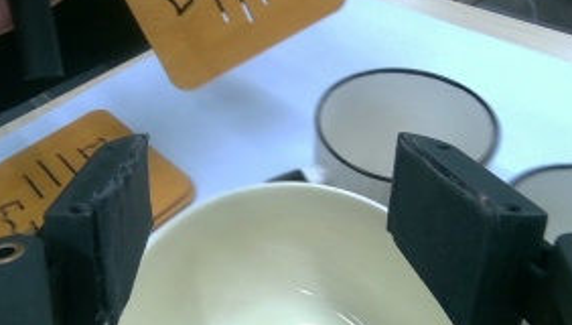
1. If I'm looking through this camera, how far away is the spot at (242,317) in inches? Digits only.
8.0
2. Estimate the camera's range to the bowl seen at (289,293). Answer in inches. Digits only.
8.1
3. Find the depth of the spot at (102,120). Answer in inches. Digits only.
14.5
